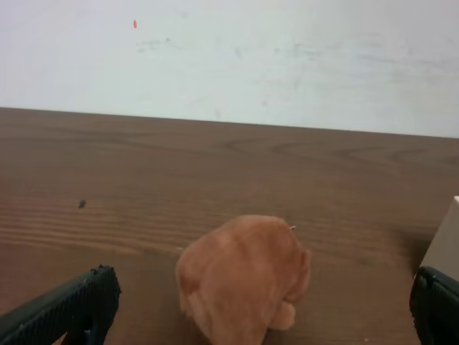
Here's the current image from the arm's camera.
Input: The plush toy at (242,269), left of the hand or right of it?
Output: Left.
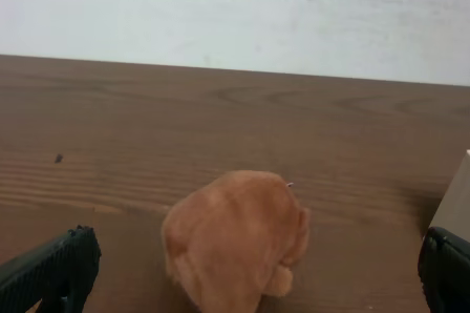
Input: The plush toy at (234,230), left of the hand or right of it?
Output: Left.
